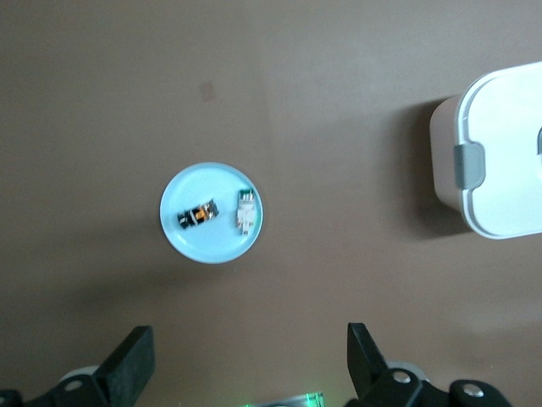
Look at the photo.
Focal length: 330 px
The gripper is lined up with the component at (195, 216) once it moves 12.9 centimetres to the left and 0.8 centimetres up.
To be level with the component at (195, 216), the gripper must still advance 41.8 centimetres.
